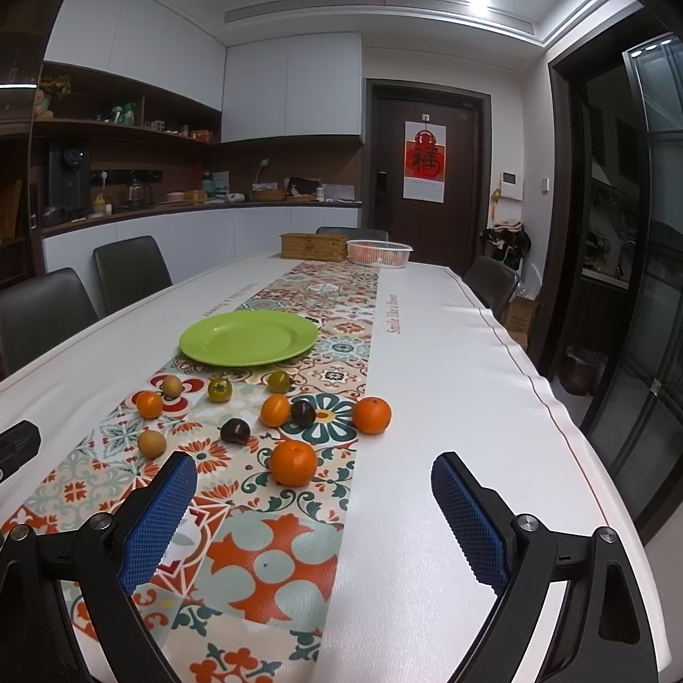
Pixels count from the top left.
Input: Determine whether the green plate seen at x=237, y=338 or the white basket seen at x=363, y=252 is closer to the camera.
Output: the green plate
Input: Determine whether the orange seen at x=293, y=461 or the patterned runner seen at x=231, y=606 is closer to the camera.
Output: the patterned runner
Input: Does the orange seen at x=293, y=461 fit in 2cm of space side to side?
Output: no
